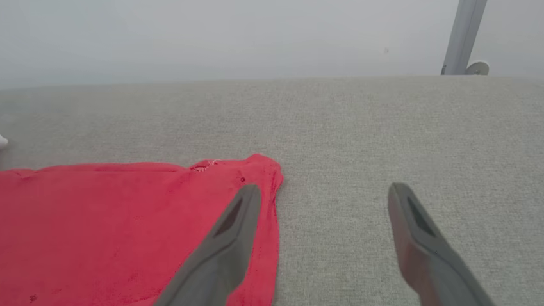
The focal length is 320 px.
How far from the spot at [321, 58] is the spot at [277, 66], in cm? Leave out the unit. 8.0
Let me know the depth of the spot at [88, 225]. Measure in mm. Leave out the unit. 266
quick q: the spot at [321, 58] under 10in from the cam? no
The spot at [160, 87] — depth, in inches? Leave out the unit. 16.7
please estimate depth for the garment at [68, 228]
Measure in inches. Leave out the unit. 10.5
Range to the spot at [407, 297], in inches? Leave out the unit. 7.8
